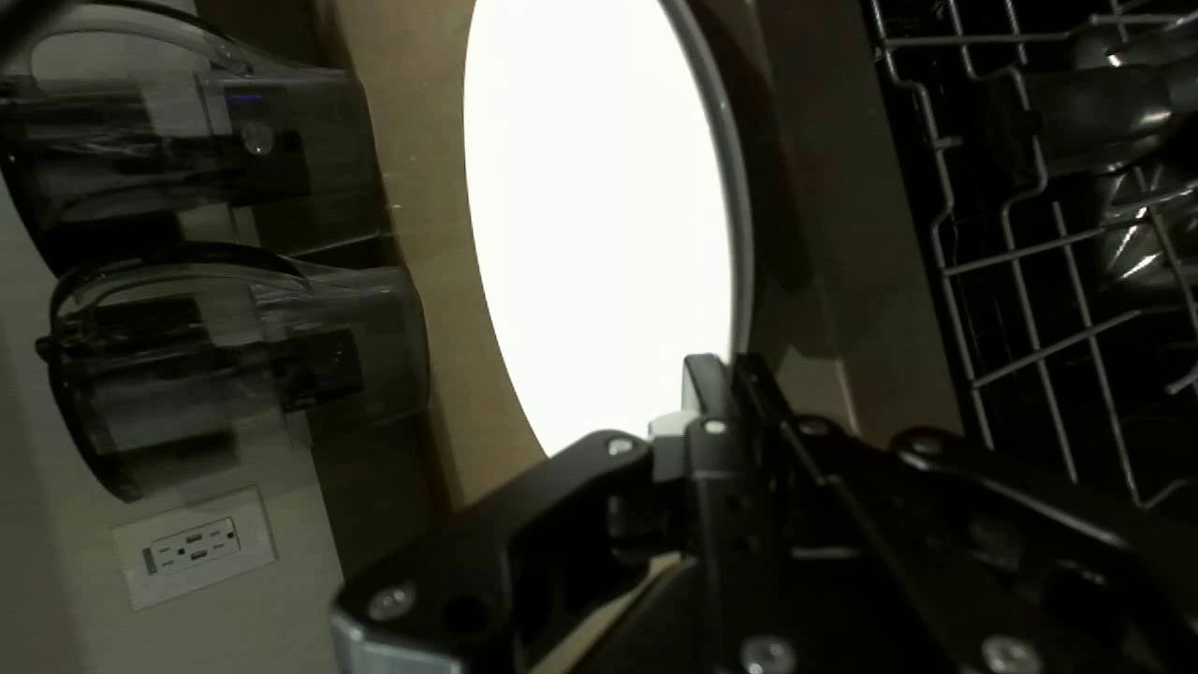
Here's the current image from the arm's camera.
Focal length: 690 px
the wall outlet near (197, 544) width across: 7.6cm.
